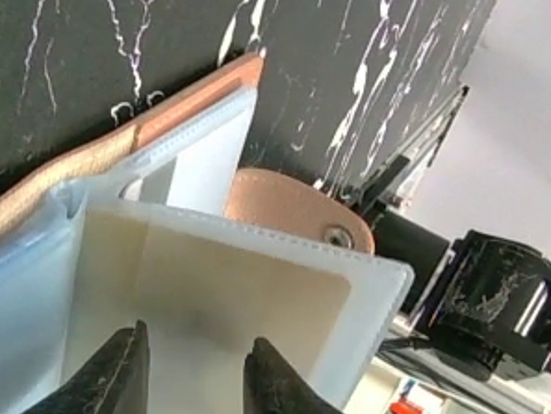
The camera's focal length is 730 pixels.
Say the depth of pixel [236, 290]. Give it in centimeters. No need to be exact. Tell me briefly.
Pixel [236, 290] is at a depth of 14cm.
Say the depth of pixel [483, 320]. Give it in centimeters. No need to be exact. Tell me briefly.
Pixel [483, 320] is at a depth of 46cm.
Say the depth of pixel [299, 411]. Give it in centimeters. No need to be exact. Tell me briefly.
Pixel [299, 411] is at a depth of 10cm.
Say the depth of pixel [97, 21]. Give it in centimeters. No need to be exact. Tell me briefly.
Pixel [97, 21] is at a depth of 12cm.
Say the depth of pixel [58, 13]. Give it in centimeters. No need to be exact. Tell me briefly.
Pixel [58, 13] is at a depth of 11cm.
